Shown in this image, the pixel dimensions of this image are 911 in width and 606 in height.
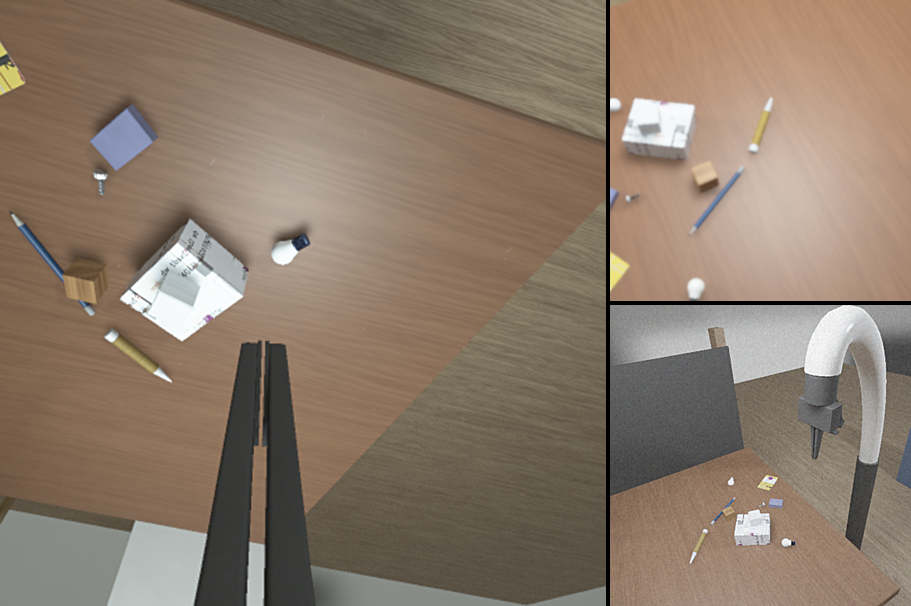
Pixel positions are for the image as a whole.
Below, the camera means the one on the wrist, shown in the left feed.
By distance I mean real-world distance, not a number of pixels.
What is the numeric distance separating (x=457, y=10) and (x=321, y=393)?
1.009 metres

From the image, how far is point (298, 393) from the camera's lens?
0.547m

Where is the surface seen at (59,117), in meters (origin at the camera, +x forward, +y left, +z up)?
(0.296, 0.212, 0.161)

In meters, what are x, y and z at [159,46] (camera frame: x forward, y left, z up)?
(0.265, 0.109, 0.195)

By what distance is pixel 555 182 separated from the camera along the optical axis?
33.6 cm

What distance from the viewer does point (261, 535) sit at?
3.211 ft

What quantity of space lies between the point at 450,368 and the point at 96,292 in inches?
69.20

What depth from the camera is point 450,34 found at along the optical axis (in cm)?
96.9

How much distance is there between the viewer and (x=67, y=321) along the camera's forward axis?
1.502 ft

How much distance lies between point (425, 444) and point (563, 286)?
4.092 feet

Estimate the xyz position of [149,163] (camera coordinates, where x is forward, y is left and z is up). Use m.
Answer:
(0.322, 0.143, 0.129)

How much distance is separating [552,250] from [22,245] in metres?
0.561

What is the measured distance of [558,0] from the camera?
93.2cm

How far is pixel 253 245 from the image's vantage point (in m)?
0.379

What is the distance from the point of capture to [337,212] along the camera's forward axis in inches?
13.95

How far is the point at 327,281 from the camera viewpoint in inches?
16.07
